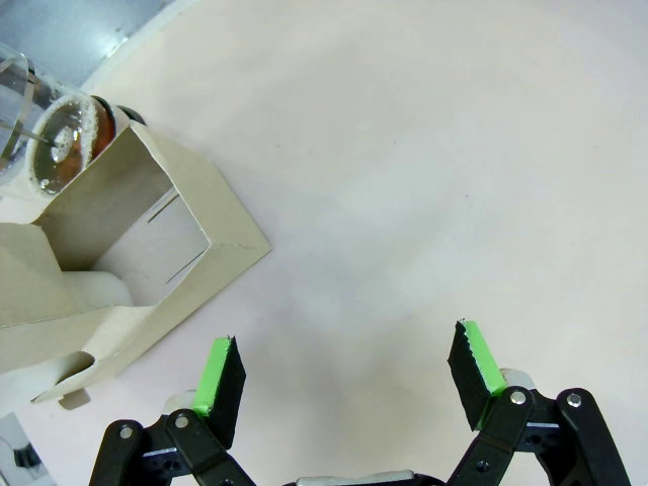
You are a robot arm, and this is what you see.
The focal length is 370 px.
Query: Is point (487,399) in front of the brown cardboard carrier at (132,253), as seen from the camera? Return a boolean.
Result: true
Query: whats closer to the camera point (556,119) or the dark drink at (63,155)
Result: Looks like the dark drink at (63,155).
Query: How far back from the lens is point (389,85) in inches?
Result: That's 9.5 inches.
Query: As seen in the photo, which lies farther from the camera: point (470,241) or point (195,429)?
Result: Point (470,241), by depth.
Query: So how far away from us is point (530,324) in this picture in inches?
Result: Close to 8.6 inches.
Query: How far is point (311,236) from me, looking through this camera in inches?
Result: It's roughly 9.5 inches from the lens.
Query: Taking depth into account, what's the distance between point (389,85) and the brown cardboard carrier at (132,253) in inches?
Result: Roughly 9.1 inches.
Query: What's the distance between point (487,399) and the dark drink at (63,155) in inches?
Result: 9.6 inches
